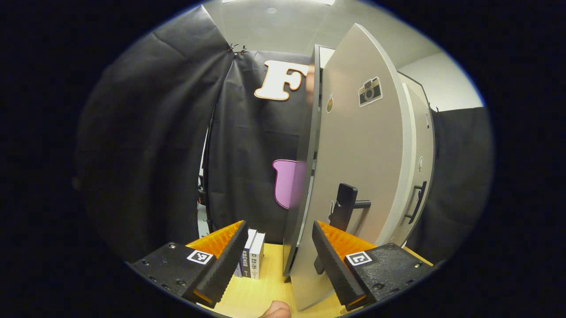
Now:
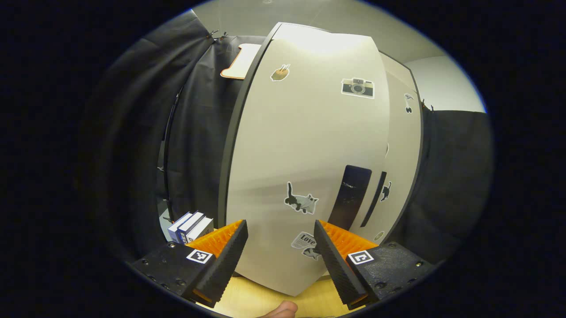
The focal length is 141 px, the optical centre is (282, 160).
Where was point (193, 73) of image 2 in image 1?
[223, 91]
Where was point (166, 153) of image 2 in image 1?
[205, 175]
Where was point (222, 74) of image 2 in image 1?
[256, 94]
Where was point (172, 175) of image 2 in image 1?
[214, 196]
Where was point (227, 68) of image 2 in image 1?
[260, 87]
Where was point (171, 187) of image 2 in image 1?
[213, 209]
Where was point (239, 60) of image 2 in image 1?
[268, 79]
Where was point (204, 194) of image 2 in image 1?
[247, 212]
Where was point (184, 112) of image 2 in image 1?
[221, 133]
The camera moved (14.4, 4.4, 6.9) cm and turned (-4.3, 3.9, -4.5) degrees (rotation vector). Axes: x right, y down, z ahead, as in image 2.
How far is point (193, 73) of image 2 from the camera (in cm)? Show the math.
Same point in image 1: (223, 91)
Lens distortion: too large to triangulate
Estimated depth ≈ 47.7 cm
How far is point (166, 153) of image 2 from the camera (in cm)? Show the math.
Same point in image 1: (205, 175)
Lens distortion: too large to triangulate
Estimated depth ≈ 51.5 cm
